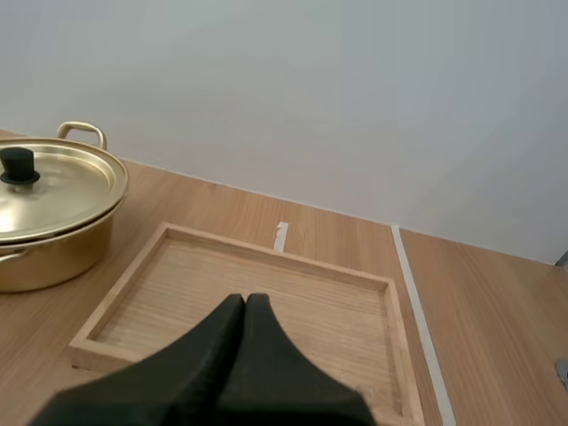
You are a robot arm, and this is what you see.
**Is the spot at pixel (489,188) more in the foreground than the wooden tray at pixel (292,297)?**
no

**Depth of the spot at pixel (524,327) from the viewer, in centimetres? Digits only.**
39.3

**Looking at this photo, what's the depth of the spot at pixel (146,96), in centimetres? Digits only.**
45.2

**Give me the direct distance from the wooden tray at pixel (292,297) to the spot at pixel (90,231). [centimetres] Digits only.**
19.3

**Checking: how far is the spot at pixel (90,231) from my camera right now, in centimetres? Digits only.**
29.1

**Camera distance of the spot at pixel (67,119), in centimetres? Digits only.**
48.3

